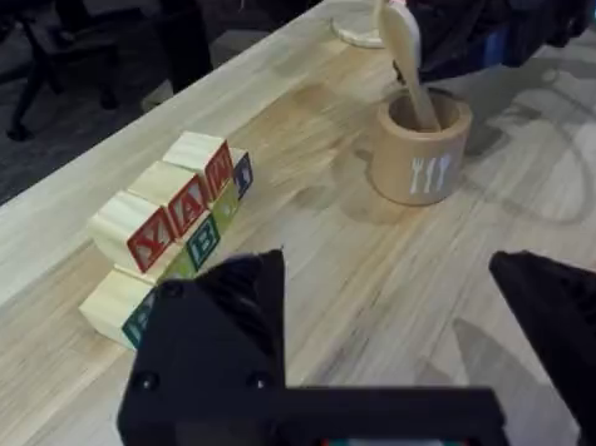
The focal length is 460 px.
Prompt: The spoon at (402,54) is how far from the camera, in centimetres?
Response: 26.7 centimetres

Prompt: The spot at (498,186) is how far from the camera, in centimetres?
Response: 32.8 centimetres

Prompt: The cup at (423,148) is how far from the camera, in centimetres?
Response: 28.2 centimetres

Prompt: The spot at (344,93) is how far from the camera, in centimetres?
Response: 41.8 centimetres

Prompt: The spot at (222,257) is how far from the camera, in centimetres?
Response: 29.9 centimetres

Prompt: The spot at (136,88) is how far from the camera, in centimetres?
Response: 213.3 centimetres

